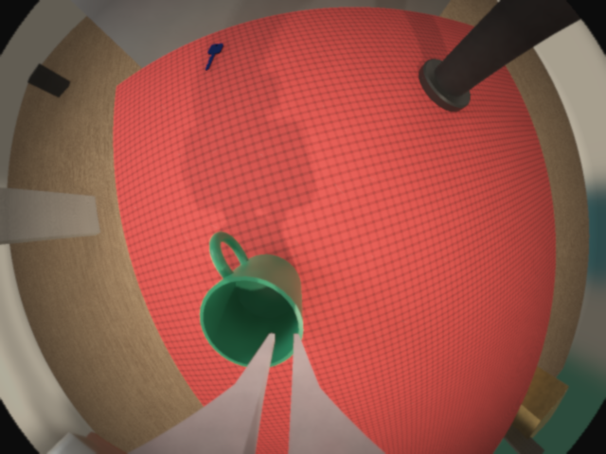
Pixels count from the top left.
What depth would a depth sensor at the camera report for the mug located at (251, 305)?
23.5 centimetres
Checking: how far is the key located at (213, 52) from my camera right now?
22.2 centimetres
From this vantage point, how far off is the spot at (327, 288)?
24.0 centimetres
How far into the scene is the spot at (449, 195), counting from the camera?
23.9 centimetres
